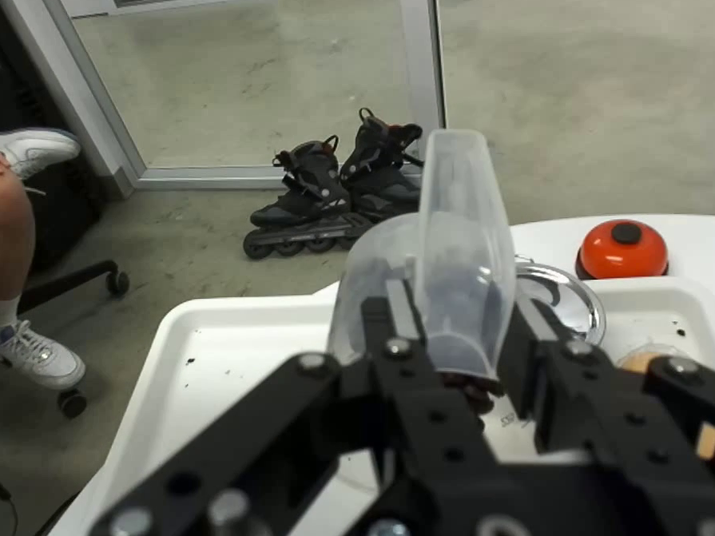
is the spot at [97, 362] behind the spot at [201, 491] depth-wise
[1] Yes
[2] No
1
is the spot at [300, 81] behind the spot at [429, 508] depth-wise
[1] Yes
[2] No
1
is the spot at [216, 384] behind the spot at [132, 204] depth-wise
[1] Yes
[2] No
2
